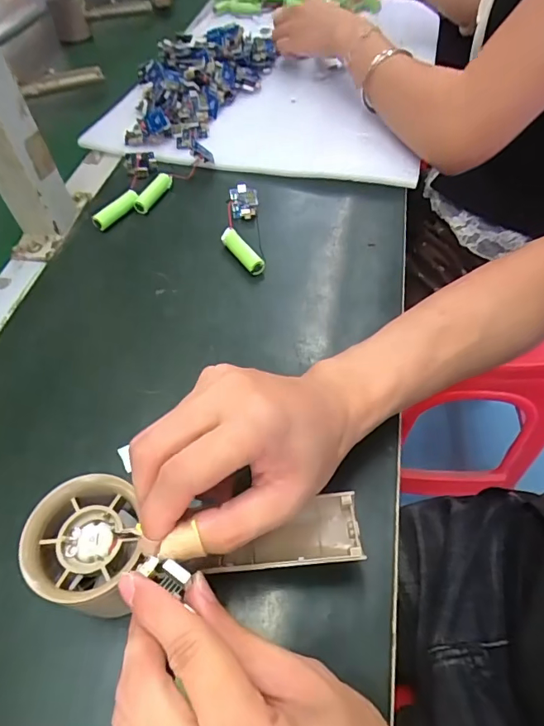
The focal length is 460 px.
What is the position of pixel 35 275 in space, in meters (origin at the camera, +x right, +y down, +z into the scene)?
(-0.202, -0.074, 0.396)

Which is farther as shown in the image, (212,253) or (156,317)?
(212,253)

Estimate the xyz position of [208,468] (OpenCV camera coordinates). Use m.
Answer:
(-0.025, 0.042, 0.185)

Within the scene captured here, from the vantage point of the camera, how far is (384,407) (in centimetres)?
26.6

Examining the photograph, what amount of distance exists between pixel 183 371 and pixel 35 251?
0.650 feet

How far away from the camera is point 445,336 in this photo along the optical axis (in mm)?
295

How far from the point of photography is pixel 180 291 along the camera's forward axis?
0.382 meters

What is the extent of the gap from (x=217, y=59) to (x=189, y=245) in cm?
28.8

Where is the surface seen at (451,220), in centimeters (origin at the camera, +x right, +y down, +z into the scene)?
(23.6, -18.7, 61.0)

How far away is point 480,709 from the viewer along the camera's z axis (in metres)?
0.346

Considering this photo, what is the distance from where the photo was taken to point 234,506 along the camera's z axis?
0.655 ft

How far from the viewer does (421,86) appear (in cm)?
44.4

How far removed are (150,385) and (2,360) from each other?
11.8cm

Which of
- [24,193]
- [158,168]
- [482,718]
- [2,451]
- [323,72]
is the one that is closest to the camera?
[2,451]

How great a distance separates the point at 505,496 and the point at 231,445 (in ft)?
1.350

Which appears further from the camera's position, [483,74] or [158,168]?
[158,168]

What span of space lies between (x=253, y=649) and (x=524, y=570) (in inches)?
11.36

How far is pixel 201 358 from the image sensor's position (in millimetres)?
334

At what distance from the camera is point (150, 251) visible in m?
0.408

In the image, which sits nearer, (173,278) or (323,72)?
(173,278)

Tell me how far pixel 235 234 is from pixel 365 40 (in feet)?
0.925

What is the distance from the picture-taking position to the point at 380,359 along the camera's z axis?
28.2cm

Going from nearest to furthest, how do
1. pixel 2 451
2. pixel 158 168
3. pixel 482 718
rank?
pixel 2 451, pixel 482 718, pixel 158 168
